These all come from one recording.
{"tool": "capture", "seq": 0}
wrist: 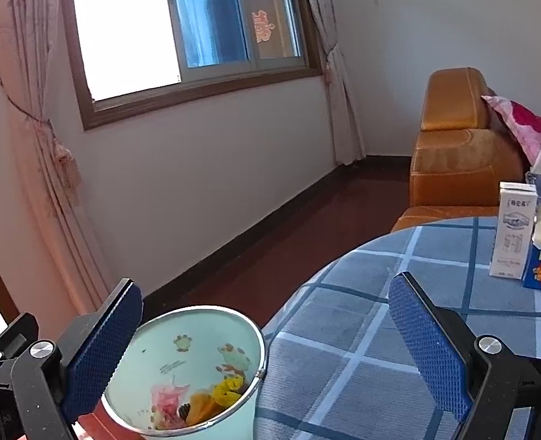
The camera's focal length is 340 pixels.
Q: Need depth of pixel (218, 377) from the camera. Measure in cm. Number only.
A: 51.3
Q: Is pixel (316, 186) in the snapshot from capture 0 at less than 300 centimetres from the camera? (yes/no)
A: Yes
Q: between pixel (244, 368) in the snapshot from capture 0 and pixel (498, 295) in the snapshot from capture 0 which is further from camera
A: pixel (244, 368) in the snapshot from capture 0
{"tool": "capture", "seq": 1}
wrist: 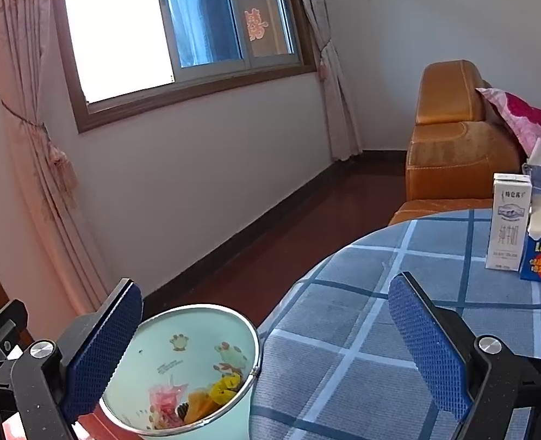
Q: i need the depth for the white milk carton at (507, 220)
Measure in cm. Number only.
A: 36.4
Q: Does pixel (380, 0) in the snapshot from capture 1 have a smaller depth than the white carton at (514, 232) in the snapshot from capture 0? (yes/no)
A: No
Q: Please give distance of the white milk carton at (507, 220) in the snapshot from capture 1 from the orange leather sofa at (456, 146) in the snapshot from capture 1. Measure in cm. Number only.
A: 84.0
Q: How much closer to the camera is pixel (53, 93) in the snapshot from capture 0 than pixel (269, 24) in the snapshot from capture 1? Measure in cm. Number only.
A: 113.5
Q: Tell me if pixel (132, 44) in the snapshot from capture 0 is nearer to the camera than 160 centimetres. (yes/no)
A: Yes
